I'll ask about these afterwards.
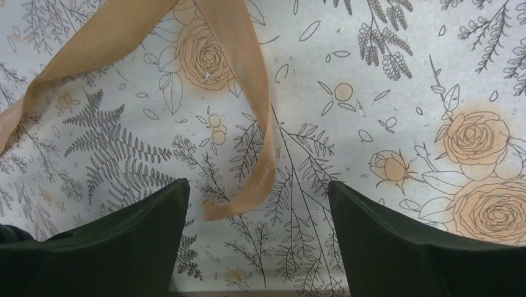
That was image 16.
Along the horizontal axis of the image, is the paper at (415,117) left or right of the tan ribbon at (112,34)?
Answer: right
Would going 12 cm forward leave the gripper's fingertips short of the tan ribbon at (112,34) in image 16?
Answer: No
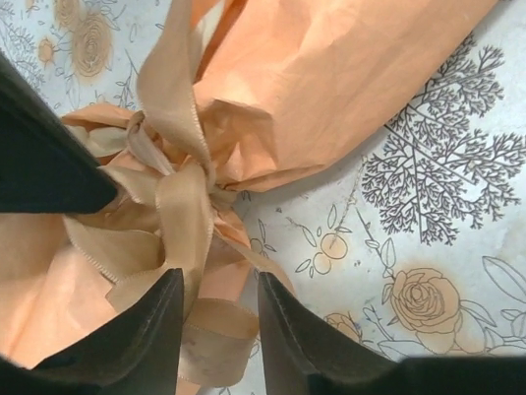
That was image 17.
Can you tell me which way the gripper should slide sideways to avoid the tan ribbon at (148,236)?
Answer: right
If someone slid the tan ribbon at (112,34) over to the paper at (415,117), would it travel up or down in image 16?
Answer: down
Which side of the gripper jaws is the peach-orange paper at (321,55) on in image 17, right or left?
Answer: right
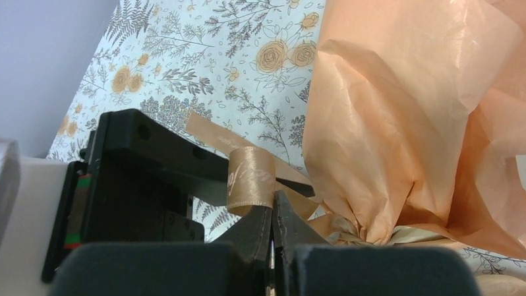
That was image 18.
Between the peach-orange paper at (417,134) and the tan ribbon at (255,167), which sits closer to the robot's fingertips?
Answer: tan ribbon
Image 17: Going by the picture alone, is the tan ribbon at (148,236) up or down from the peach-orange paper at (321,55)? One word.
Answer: down
